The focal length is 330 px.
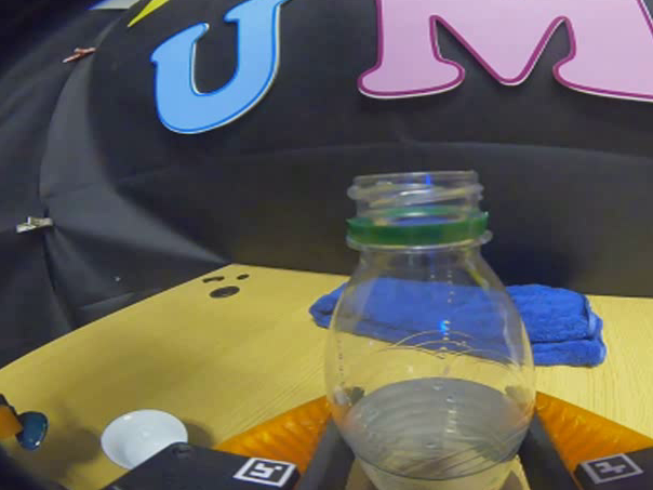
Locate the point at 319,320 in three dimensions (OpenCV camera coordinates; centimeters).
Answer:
(-1.1, 10.2, 38.9)

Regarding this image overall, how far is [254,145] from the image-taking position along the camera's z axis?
1.535 feet

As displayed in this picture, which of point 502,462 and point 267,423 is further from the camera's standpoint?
point 267,423

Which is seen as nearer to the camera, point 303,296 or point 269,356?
point 269,356

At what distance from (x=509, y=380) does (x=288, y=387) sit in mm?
245

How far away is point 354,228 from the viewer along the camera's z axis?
92 mm

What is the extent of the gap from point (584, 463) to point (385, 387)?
0.211 feet

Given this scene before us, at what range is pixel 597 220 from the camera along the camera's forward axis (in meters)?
0.276

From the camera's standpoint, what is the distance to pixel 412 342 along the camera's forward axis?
7.9 cm

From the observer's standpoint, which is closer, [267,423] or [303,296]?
[267,423]

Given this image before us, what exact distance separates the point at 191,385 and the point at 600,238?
0.508 m

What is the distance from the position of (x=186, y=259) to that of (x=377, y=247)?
626 mm

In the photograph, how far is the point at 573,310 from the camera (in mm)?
258

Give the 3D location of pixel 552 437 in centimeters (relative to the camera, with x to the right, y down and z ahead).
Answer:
(6.9, 7.2, 6.9)

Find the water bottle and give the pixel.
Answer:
(430, 347)

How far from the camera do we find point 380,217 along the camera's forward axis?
0.085m

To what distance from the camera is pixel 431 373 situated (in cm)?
7.6

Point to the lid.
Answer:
(31, 429)

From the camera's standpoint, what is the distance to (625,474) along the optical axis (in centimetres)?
3.2
